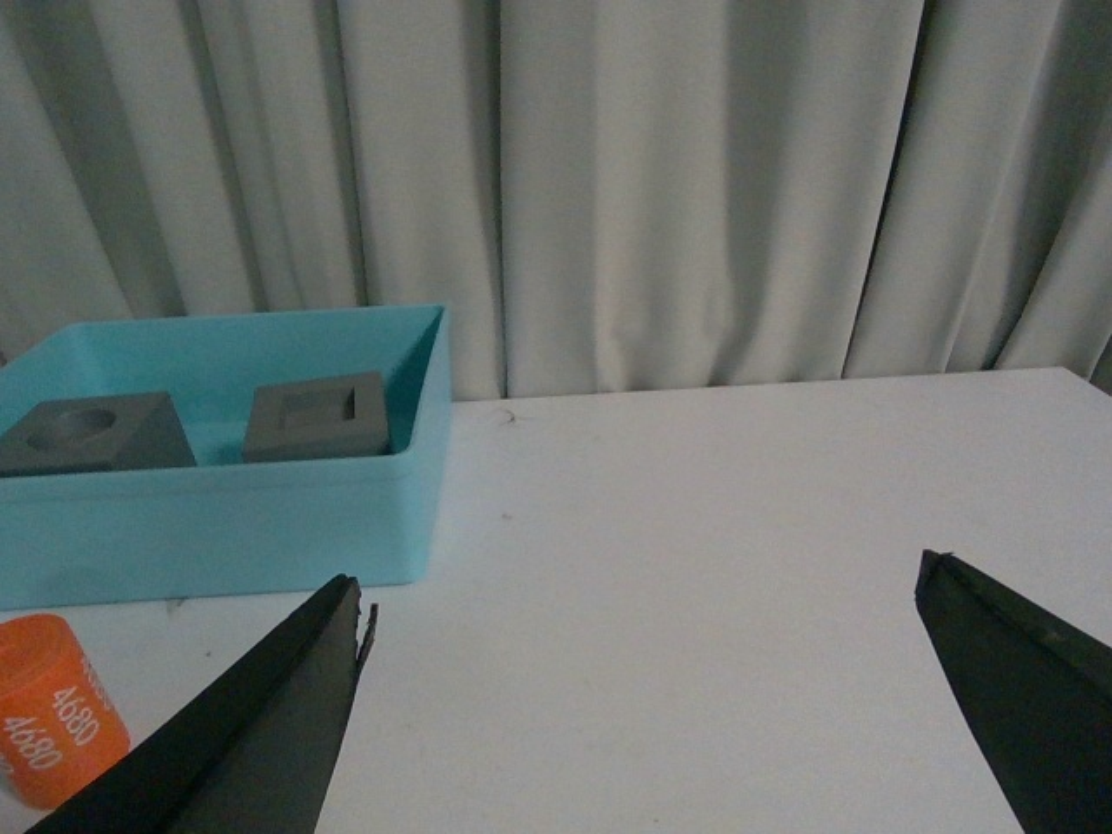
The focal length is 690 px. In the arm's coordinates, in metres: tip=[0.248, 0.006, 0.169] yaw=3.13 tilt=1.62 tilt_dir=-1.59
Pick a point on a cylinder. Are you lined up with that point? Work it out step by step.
Cylinder: pixel (52, 713)
Going straight down, the gripper lands: below the image
Error right in the image: about -0.231 m
Error up in the image: about 0.127 m
Image right, in the arm's axes = (cos(yaw), sin(yaw)) = (cos(3.13), sin(3.13)) = (-1.000, 0.012)
Image up, in the arm's axes = (-sin(yaw), cos(yaw)) = (-0.012, -1.000)
Move = error right * image right + error up * image up = -0.231 * (-1.000, 0.012) + 0.127 * (-0.012, -1.000) = (0.229, -0.130) m
Target = tip + move = (0.248, 0.006) + (0.229, -0.130) = (0.477, -0.124) m
Distance to move = sqrt(0.229^2 + (-0.130)^2) = 0.263 m
Lined up (within 0.02 m)? 0.263 >= 0.02, so no
